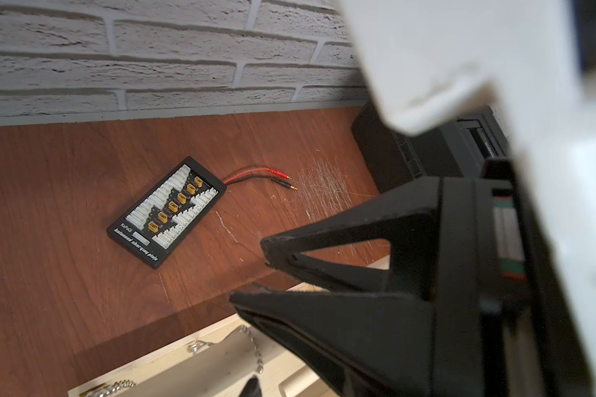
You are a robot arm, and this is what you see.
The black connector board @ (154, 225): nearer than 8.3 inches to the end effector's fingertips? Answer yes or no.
no
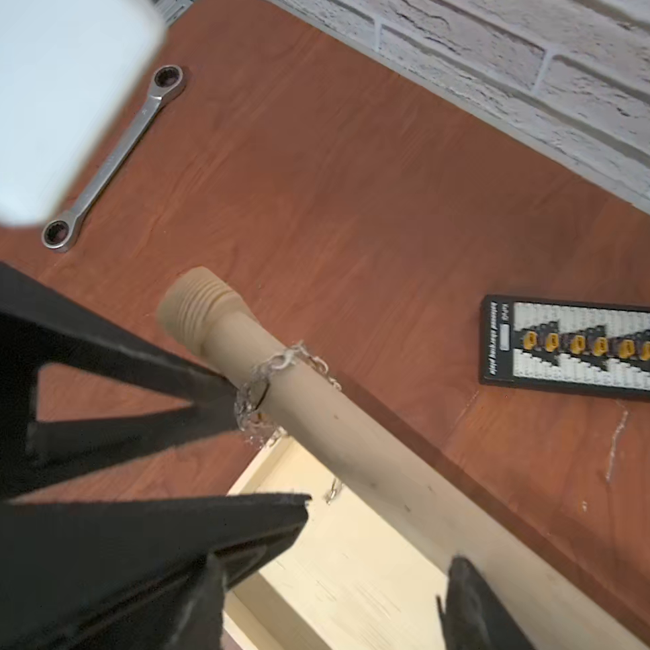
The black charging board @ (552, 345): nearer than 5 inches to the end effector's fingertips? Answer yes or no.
no
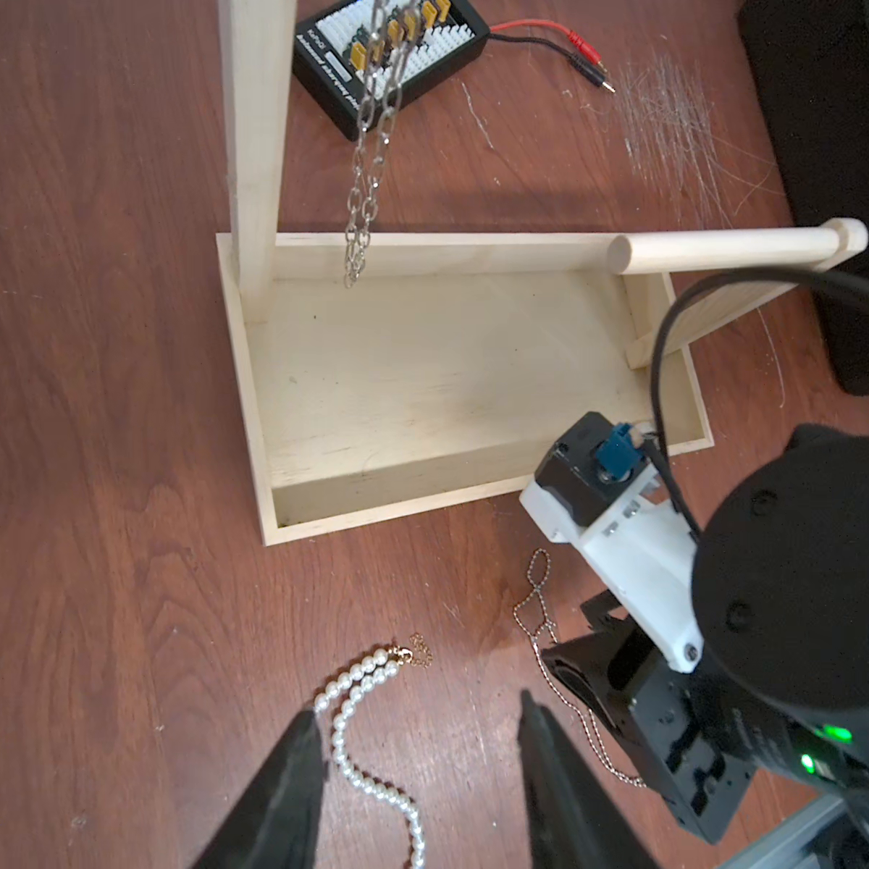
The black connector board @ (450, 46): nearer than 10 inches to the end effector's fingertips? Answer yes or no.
no
